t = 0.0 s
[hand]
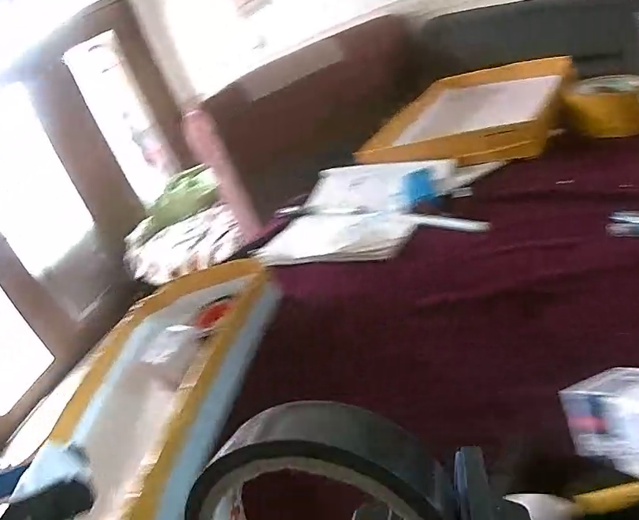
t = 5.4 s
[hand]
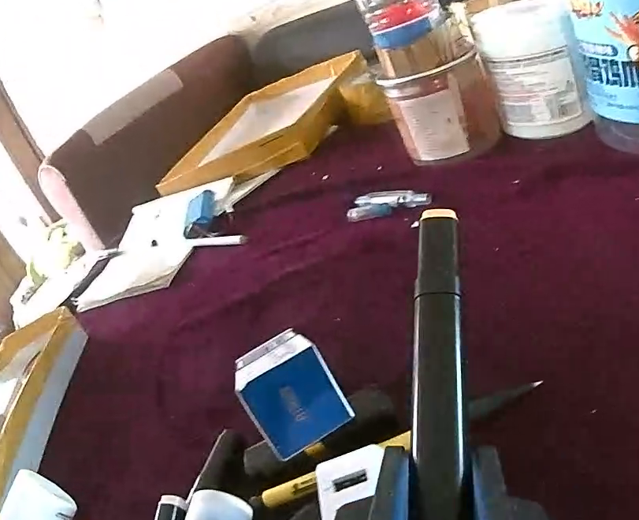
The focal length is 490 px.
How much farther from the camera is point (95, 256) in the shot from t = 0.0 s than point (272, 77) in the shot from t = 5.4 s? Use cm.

133cm

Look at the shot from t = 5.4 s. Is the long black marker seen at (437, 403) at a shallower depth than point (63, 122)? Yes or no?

yes

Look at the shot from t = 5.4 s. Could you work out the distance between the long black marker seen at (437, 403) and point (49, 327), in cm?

49cm

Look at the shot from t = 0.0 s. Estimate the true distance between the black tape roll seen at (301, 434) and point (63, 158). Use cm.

336cm

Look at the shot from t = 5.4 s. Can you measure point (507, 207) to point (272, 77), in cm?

160cm

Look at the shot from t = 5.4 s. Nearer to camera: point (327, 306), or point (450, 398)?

point (450, 398)

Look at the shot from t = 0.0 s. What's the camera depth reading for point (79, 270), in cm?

299cm

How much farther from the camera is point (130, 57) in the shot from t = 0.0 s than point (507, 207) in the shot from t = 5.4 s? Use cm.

280cm

